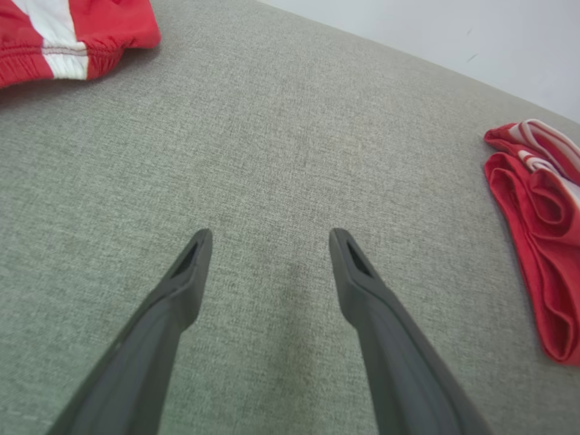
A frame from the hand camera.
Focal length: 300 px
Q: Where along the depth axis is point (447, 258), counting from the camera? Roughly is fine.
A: 16 cm
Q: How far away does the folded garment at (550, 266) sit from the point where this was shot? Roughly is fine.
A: 16 cm
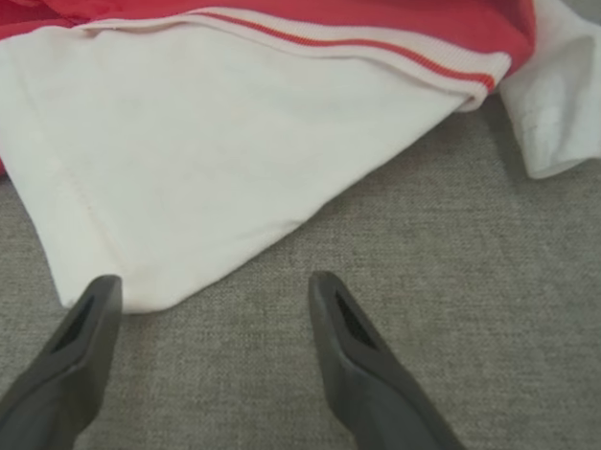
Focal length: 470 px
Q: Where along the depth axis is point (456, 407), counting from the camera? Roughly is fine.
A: 10 cm
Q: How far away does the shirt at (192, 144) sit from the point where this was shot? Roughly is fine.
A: 14 cm
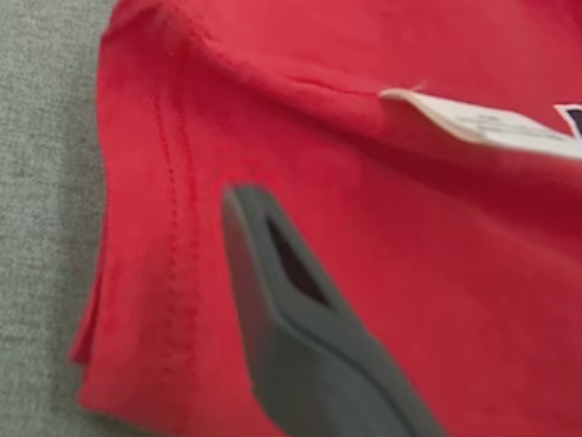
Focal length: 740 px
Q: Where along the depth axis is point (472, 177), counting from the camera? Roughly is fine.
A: 17 cm
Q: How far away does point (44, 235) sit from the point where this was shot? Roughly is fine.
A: 14 cm
